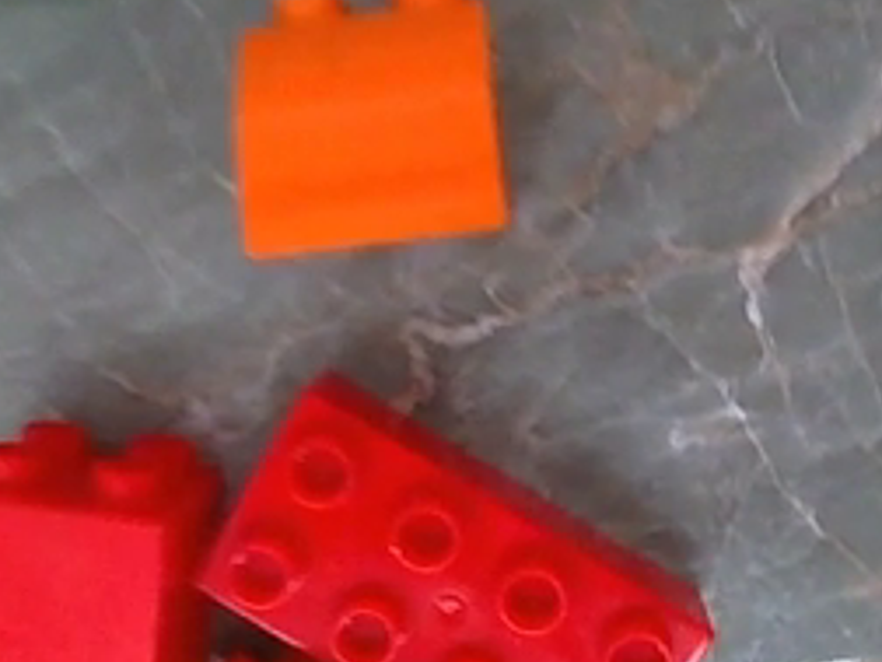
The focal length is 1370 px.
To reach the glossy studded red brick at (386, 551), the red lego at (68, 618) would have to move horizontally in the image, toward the right.
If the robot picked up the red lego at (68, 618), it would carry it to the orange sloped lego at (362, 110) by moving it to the right in the frame.
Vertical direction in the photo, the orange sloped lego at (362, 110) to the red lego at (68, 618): down.
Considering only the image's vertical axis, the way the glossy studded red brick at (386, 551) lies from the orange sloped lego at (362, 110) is down.
